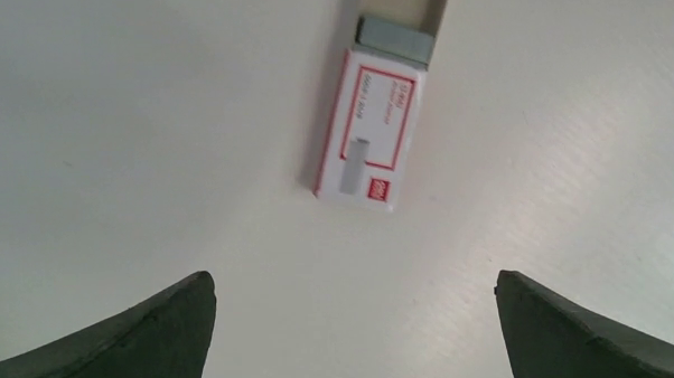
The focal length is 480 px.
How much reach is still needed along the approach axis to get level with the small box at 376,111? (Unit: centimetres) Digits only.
10.0
